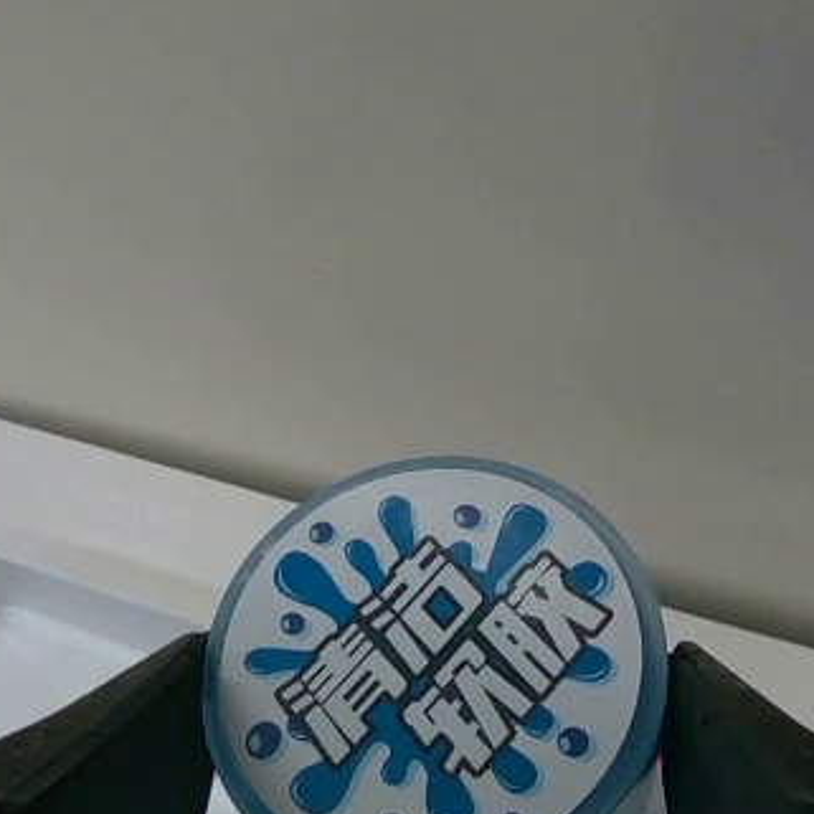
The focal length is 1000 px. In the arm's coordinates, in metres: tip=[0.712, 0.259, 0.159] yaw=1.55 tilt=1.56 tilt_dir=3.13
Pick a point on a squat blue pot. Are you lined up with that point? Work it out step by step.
Squat blue pot: at (434, 683)
Going straight down, the gripper lands at: (437, 663)
Offset right in the image ~ 0.003 m
Offset up in the image ~ -0.012 m
Image right, in the arm's axes = (cos(yaw), sin(yaw)) = (cos(1.55), sin(1.55)) = (0.021, 1.000)
Image up, in the arm's axes = (-sin(yaw), cos(yaw)) = (-1.000, 0.021)
Move = offset right * image right + offset up * image up = 0.003 * (0.021, 1.000) + (-0.012) * (-1.000, 0.021) = (0.012, 0.003) m
Target = tip + move = (0.712, 0.259) + (0.012, 0.003) = (0.724, 0.262) m
Length of the move = sqrt(0.012**2 + 0.003**2) = 0.012 m
Lined up (within 0.02 m)? 0.012 < 0.02, so yes
